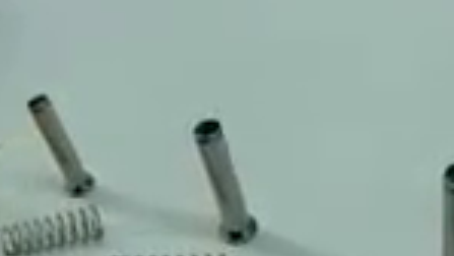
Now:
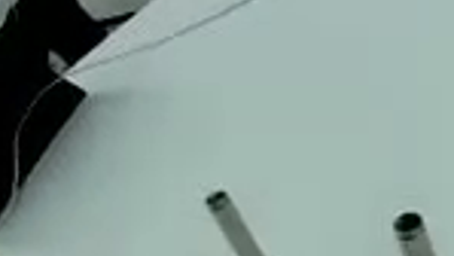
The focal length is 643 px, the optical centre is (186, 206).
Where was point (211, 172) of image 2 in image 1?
[41, 83]
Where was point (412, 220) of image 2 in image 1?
[211, 127]
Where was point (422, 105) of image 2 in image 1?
[250, 40]
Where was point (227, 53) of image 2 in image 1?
out of view
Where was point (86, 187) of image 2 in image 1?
out of view
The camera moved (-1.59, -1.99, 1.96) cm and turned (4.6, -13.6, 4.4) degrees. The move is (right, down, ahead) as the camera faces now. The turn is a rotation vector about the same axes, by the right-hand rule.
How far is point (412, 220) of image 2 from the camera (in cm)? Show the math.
Same point in image 1: (211, 127)
Lens distortion: too large to triangulate
Depth by eye: about 22.5 cm
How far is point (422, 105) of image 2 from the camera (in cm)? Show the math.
Same point in image 1: (250, 40)
Lens distortion: too large to triangulate
Depth by eye: about 38.0 cm
